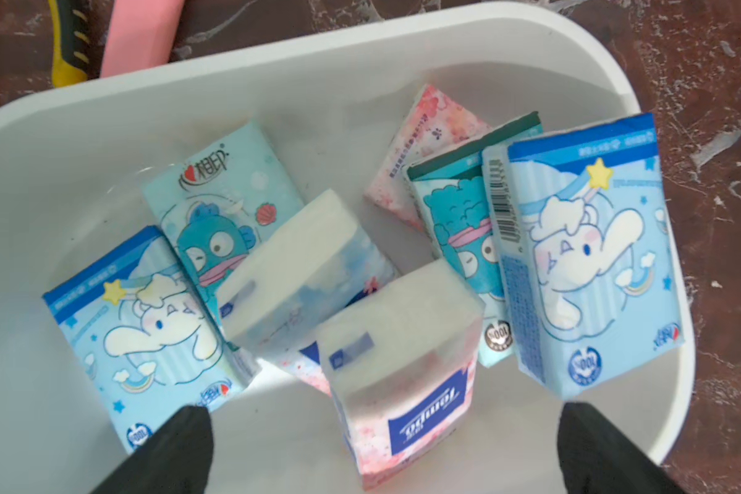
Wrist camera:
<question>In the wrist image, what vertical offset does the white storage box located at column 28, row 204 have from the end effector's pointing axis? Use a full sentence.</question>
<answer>Viewed through the wrist-mounted camera, the white storage box is displaced vertically from the gripper's boresight by 1.2 centimetres up.</answer>
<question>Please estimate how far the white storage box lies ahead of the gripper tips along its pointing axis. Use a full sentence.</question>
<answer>For the fingertips to be even with the white storage box, the arm must advance 7.3 centimetres.</answer>
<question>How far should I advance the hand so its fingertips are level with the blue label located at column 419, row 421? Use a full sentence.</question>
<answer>The forward offset of the blue label located at column 419, row 421 from the gripper's fingertips along the gripper's pointing direction is 3.2 centimetres.</answer>
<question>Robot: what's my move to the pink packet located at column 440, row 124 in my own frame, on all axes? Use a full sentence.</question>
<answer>Expressed in the hand's own frame, the displacement to the pink packet located at column 440, row 124 is 2.4 centimetres to the right, 3.1 centimetres up and 10.3 centimetres forward.</answer>
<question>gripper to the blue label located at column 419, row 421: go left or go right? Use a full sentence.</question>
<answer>With respect to the fingers, the blue label located at column 419, row 421 is located on the right.</answer>
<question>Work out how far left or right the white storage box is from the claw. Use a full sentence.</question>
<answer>The lateral shift required before the jaws line up with the white storage box is 13.3 centimetres to the left.</answer>
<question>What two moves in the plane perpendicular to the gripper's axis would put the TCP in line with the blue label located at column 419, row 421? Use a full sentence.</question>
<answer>It's 1.2 centimetres to the right and 4.5 centimetres down in the gripper's frame.</answer>
